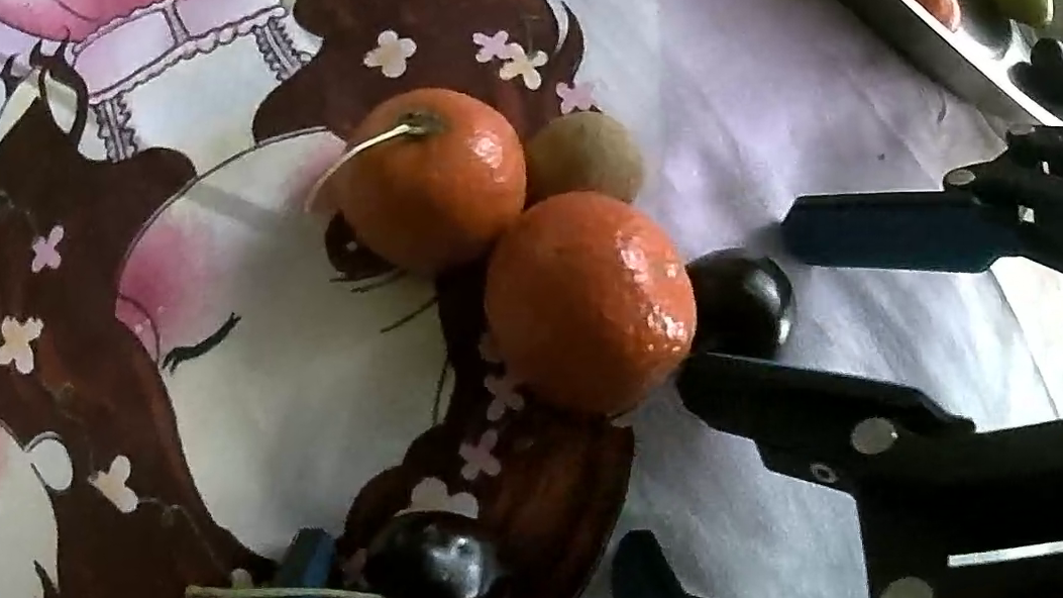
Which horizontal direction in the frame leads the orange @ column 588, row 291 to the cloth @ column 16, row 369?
left
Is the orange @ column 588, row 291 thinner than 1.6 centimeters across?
no
